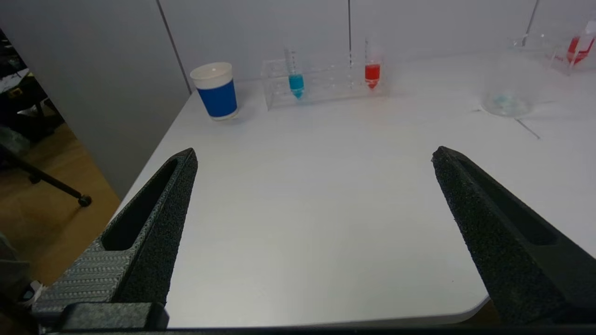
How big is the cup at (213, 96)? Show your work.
Real span ≈ 11.5 cm
Endpoints: (209, 63), (217, 120)
Apparent span = √((217 − 209)² + (120 − 63)²) = 58 px
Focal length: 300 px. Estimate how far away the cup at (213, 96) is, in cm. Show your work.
Distance from the camera = focal length × real span ÷ apparent span = 300 × 11.5 ÷ 58 = 59.5 cm
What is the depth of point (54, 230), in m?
1.63
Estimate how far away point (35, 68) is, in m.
0.80
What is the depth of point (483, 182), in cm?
9.7
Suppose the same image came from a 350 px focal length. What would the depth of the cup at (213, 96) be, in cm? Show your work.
Distance from the camera = focal length × real span ÷ apparent span = 350 × 11.5 ÷ 58 = 69.4 cm
